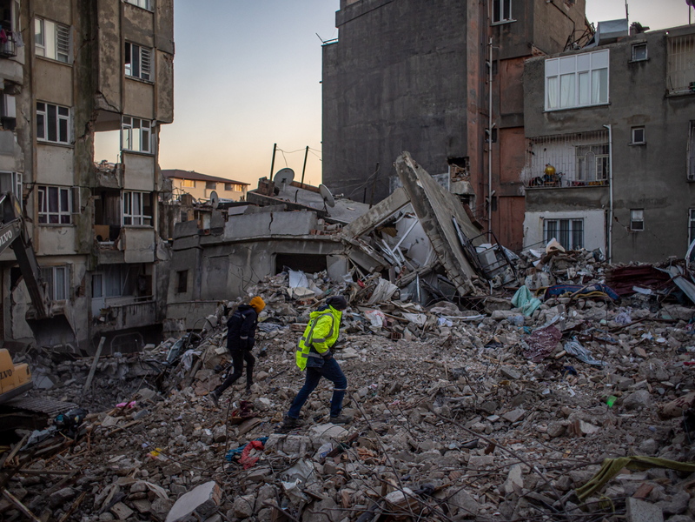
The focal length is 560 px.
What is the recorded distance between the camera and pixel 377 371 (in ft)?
29.0

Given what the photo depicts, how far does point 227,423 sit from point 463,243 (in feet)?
32.2

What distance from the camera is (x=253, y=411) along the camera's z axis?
7711 mm

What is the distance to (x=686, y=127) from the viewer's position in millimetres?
18028

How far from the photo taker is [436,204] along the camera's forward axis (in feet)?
50.3

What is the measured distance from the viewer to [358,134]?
25248mm

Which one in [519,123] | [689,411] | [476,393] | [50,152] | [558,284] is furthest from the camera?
[519,123]

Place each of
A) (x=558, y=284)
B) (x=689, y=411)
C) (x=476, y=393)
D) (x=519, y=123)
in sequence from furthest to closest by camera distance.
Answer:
(x=519, y=123) > (x=558, y=284) > (x=476, y=393) > (x=689, y=411)

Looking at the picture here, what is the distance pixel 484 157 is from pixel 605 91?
517 centimetres

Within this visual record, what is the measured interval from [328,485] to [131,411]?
15.4ft

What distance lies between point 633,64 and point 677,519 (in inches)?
724

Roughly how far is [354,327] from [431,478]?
258 inches

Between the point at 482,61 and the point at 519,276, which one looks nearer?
the point at 519,276

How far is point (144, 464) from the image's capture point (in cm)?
650

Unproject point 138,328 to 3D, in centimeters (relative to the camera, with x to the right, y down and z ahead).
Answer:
(-795, 256, 2151)

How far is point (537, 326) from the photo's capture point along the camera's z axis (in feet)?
38.7

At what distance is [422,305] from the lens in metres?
14.4

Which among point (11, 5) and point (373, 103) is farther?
point (373, 103)

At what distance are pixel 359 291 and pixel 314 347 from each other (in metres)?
7.04

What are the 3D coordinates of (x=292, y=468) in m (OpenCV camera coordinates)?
(-0.55, 2.05, 5.59)

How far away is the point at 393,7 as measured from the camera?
23.9m

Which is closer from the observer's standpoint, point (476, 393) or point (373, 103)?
point (476, 393)

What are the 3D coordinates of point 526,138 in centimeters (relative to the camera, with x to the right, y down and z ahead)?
(669, -457, 2114)
